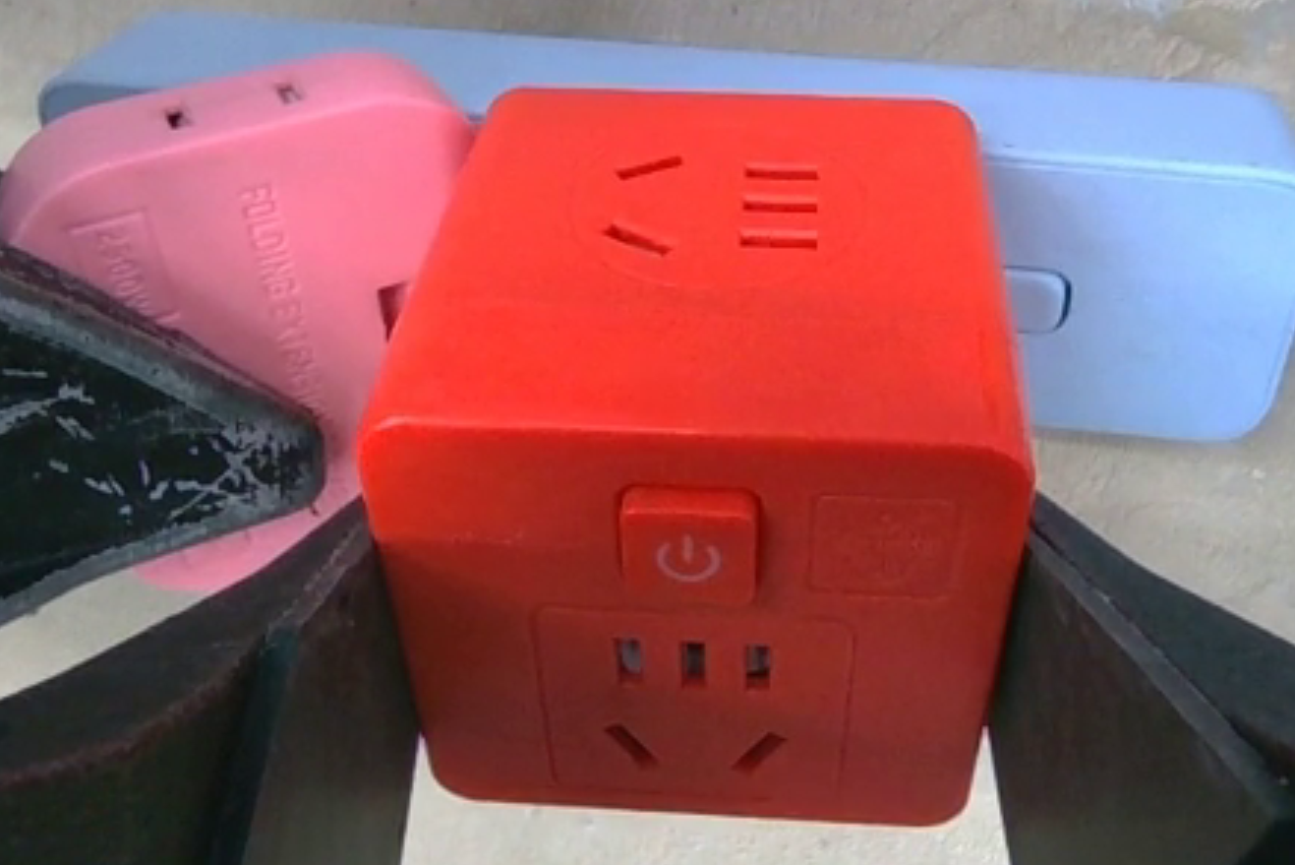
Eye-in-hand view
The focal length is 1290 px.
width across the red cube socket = 0.06 meters.
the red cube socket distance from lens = 0.11 meters.
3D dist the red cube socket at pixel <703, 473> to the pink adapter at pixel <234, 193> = 0.07 meters.
